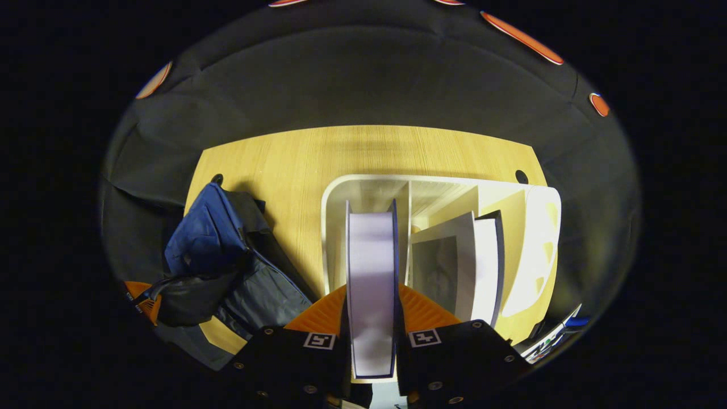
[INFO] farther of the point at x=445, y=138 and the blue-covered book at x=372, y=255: point at x=445, y=138
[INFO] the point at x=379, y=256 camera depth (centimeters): 12.9
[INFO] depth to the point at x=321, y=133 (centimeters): 41.8
